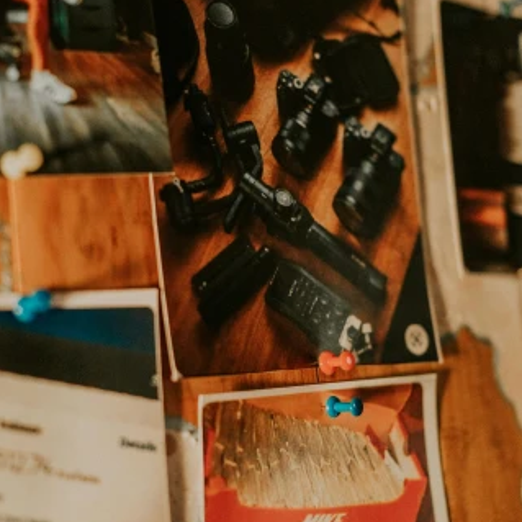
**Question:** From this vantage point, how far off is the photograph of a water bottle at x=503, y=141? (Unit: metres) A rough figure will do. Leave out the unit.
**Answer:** 0.56

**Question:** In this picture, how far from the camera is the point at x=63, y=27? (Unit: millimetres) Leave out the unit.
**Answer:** 441

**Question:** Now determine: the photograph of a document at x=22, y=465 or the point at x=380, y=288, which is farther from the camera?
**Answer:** point at x=380, y=288

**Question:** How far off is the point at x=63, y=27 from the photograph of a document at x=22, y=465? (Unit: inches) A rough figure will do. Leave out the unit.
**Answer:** 5

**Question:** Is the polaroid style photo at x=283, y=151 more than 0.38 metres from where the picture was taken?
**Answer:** Yep.

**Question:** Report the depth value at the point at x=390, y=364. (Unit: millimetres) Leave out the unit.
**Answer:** 498

